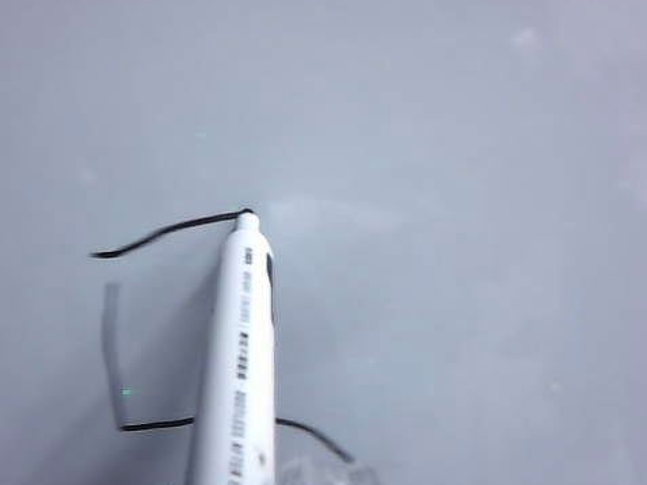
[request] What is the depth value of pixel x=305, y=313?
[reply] About 19.5 cm
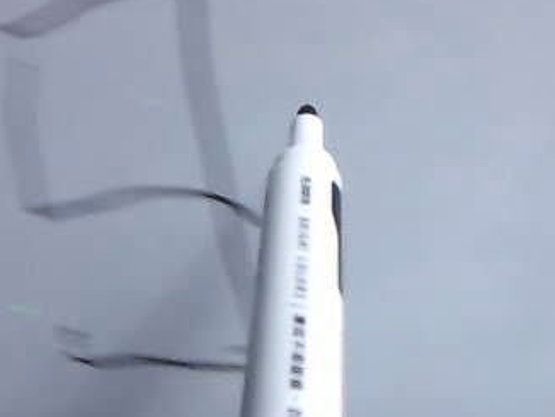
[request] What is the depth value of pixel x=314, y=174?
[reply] About 13.9 cm
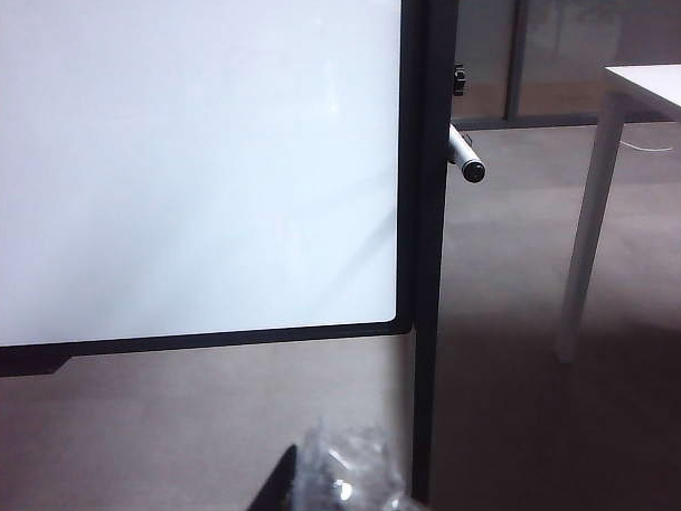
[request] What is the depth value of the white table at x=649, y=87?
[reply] About 88.4 cm
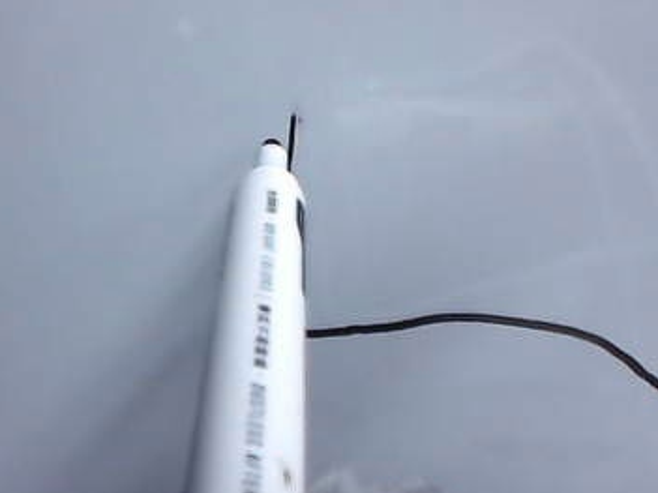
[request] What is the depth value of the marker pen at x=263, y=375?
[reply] About 11.1 cm
